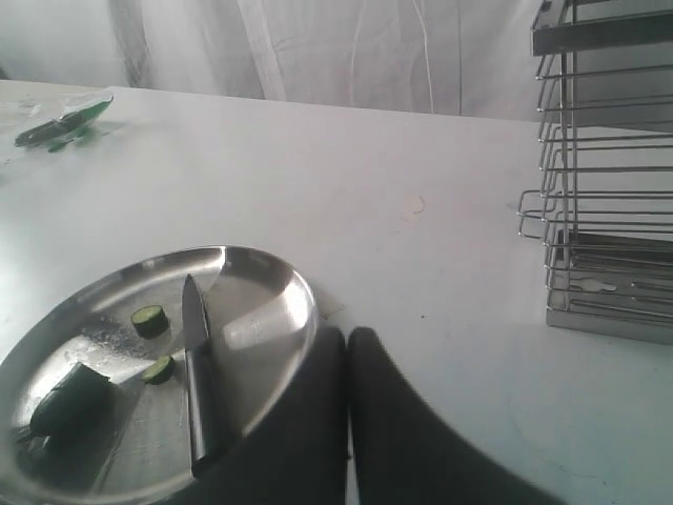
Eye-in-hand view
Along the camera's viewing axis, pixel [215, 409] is 36.4 cm out.
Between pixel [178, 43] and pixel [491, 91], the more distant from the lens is pixel [178, 43].
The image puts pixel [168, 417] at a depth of 36.9 cm.
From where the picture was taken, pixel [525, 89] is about 75.2 cm away.
